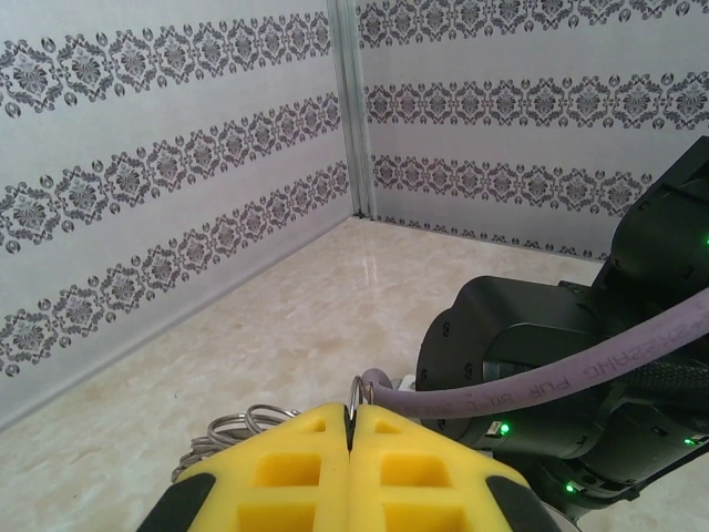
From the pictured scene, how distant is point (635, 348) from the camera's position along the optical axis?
4.72 inches

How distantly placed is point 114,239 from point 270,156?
11.50 inches

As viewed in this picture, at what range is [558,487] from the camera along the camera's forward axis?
20.9 centimetres

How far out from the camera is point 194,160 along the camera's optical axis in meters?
0.63

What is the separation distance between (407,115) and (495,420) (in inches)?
28.98

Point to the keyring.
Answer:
(360, 390)

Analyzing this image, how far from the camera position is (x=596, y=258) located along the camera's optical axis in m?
0.71

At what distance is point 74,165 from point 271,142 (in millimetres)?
314

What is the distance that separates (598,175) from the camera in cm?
65.2

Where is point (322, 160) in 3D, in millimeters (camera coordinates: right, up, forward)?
(-47, 212, 846)

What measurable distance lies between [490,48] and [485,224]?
0.30 meters

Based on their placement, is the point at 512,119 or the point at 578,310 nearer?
the point at 578,310

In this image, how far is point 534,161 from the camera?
0.70m

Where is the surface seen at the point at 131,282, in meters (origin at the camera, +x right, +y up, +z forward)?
(-0.296, -0.017, 0.595)

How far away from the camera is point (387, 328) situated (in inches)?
21.72

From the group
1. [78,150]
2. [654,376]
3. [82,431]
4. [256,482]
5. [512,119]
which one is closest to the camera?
[256,482]

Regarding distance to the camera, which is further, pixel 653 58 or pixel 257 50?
pixel 257 50

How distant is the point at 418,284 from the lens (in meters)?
0.63
